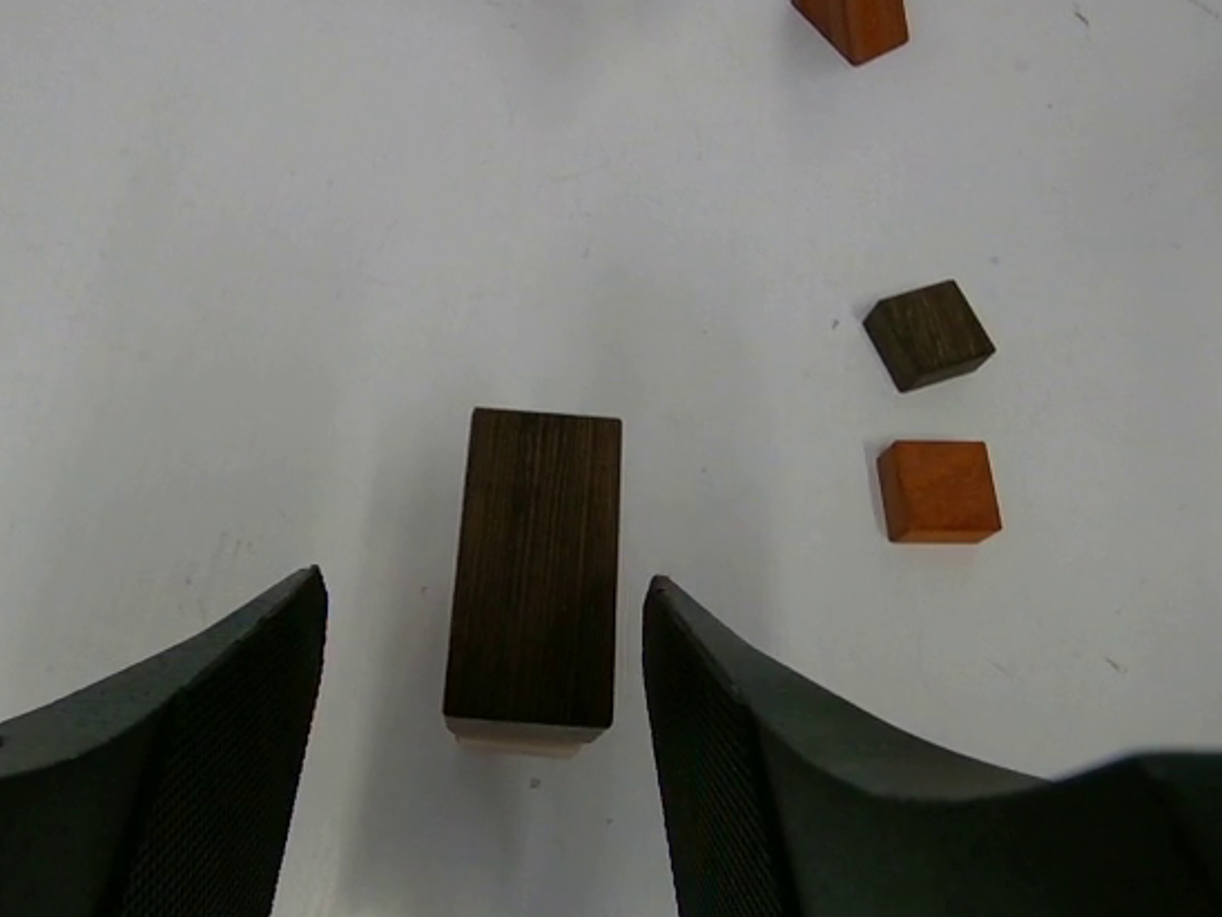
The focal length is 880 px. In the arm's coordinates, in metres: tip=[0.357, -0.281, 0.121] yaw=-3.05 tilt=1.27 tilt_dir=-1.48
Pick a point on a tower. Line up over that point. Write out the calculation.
Tower: pixel (536, 585)
Going straight down, the gripper lands at: (481, 604)
Offset right in the picture ~ 0.009 m
Offset up in the picture ~ 0.004 m
Picture right, in the arm's axes = (cos(yaw), sin(yaw)) = (cos(-3.05), sin(-3.05)) = (-0.996, -0.091)
Picture up, in the arm's axes = (-sin(yaw), cos(yaw)) = (0.091, -0.996)
Move = offset right * picture right + offset up * picture up = 0.009 * (-0.996, -0.091) + 0.004 * (0.091, -0.996) = (-0.009, -0.005) m
Goal = tip + move = (0.357, -0.281) + (-0.009, -0.005) = (0.348, -0.286) m
Distance to move = sqrt((-0.009)**2 + (-0.005)**2) = 0.010 m
Lined up already (within 0.02 m)? 0.010 < 0.02, so yes
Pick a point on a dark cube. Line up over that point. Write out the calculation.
Dark cube: pixel (928, 333)
Going straight down, the gripper lands at: (481, 604)
Offset right in the picture ~ 0.140 m
Offset up in the picture ~ 0.119 m
Picture right, in the arm's axes = (cos(yaw), sin(yaw)) = (cos(-3.05), sin(-3.05)) = (-0.996, -0.091)
Picture up, in the arm's axes = (-sin(yaw), cos(yaw)) = (0.091, -0.996)
Move = offset right * picture right + offset up * picture up = 0.140 * (-0.996, -0.091) + 0.119 * (0.091, -0.996) = (-0.129, -0.131) m
Goal = tip + move = (0.357, -0.281) + (-0.129, -0.131) = (0.228, -0.412) m
Distance to move = sqrt((-0.129)**2 + (-0.131)**2) = 0.184 m
Lined up already (within 0.02 m)? 0.184 >= 0.02, so no
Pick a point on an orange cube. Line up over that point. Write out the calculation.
Orange cube: pixel (939, 491)
Going straight down, the gripper lands at: (481, 604)
Offset right in the picture ~ 0.134 m
Offset up in the picture ~ 0.063 m
Picture right, in the arm's axes = (cos(yaw), sin(yaw)) = (cos(-3.05), sin(-3.05)) = (-0.996, -0.091)
Picture up, in the arm's axes = (-sin(yaw), cos(yaw)) = (0.091, -0.996)
Move = offset right * picture right + offset up * picture up = 0.134 * (-0.996, -0.091) + 0.063 * (0.091, -0.996) = (-0.128, -0.075) m
Goal = tip + move = (0.357, -0.281) + (-0.128, -0.075) = (0.229, -0.356) m
Distance to move = sqrt((-0.128)**2 + (-0.075)**2) = 0.148 m
Lined up already (within 0.02 m)? 0.148 >= 0.02, so no
